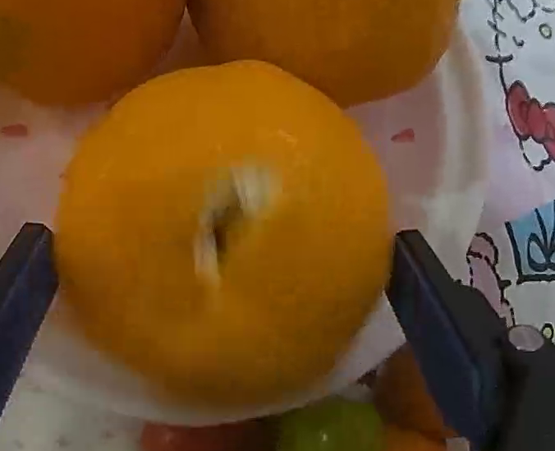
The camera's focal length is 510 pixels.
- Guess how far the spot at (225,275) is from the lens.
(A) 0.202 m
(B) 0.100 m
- B
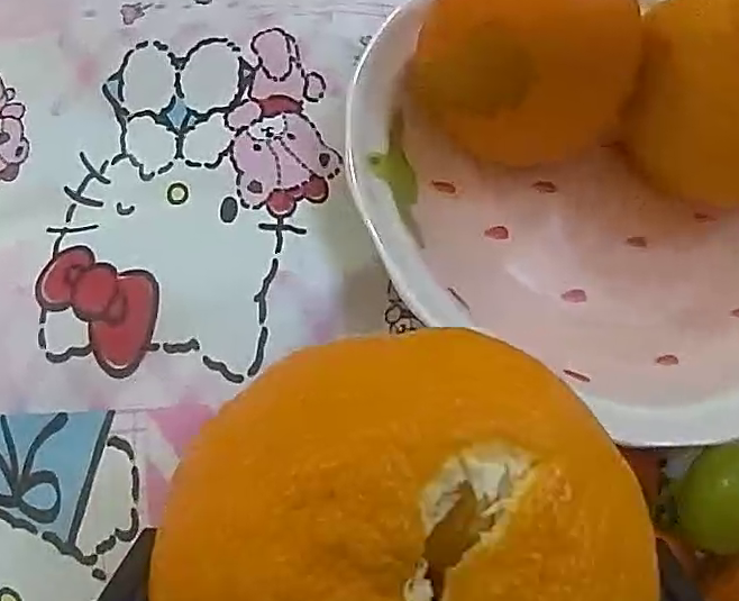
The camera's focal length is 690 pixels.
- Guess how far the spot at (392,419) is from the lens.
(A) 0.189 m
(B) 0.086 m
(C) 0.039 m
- B
